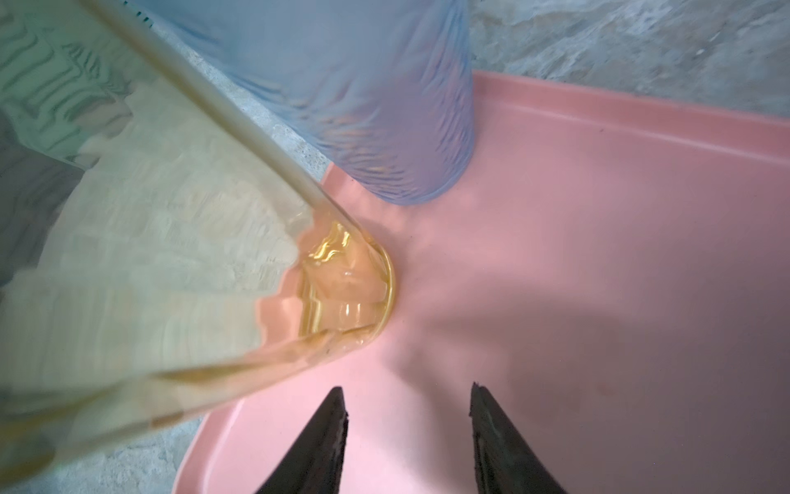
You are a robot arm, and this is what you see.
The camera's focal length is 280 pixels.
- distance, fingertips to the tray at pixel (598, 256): 3.8 inches
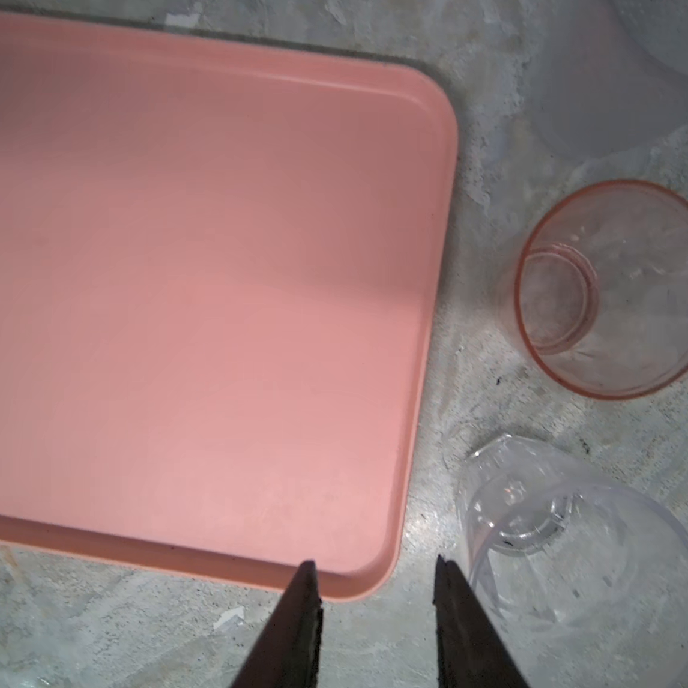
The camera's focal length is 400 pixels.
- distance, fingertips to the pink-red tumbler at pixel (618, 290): 8.1 inches
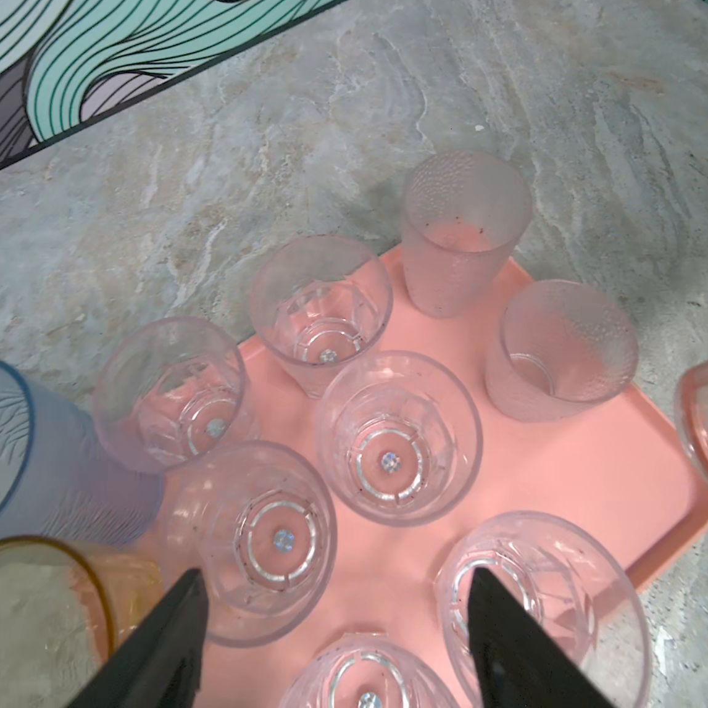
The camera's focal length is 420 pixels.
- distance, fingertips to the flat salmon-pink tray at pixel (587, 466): 10.0 inches
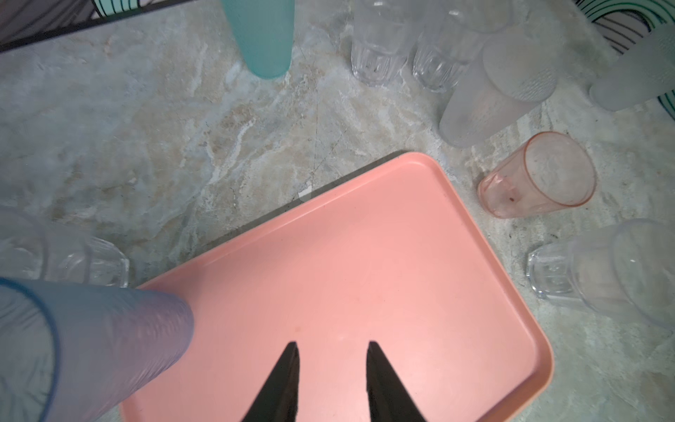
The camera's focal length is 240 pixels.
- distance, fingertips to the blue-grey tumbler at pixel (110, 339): 4.7 inches
